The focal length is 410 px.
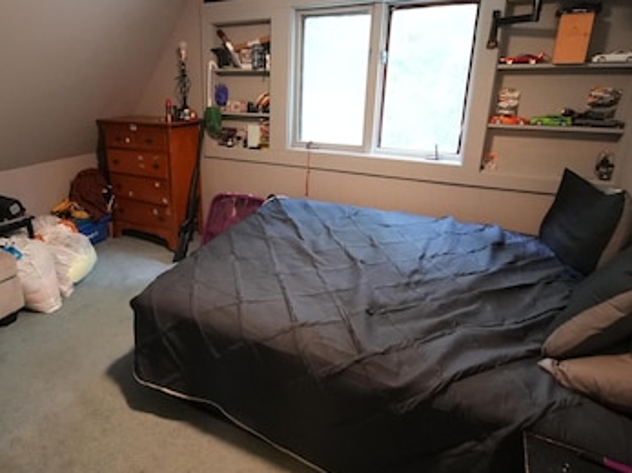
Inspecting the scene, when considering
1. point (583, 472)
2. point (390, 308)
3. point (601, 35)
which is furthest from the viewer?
point (601, 35)

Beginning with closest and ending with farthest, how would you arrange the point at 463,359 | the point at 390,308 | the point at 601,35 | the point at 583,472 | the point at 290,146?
1. the point at 583,472
2. the point at 463,359
3. the point at 390,308
4. the point at 601,35
5. the point at 290,146

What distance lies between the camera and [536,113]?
9.09 feet

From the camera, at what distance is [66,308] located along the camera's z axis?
8.24ft

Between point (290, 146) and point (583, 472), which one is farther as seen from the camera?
point (290, 146)

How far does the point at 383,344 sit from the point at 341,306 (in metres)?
0.27

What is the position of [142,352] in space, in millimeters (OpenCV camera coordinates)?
(-778, 498, 1761)

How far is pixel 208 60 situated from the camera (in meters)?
3.27

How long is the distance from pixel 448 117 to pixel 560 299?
1565 mm

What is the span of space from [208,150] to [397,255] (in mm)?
2069

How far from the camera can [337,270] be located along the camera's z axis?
6.86 ft

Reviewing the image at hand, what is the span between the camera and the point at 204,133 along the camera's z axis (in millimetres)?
3482

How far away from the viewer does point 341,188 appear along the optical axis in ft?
10.7

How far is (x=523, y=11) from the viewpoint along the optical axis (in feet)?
8.53

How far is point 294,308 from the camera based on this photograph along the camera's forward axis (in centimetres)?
171

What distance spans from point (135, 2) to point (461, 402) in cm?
308

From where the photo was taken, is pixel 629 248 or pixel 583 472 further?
pixel 629 248

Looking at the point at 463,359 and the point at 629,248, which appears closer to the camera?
the point at 463,359

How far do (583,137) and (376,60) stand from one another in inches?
54.5

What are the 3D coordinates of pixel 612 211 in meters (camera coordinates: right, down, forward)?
(1.34, -0.14, 2.10)

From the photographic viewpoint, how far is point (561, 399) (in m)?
1.40

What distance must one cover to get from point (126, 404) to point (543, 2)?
3183 mm

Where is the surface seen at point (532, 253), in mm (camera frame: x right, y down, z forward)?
(1096, 64, 2337)
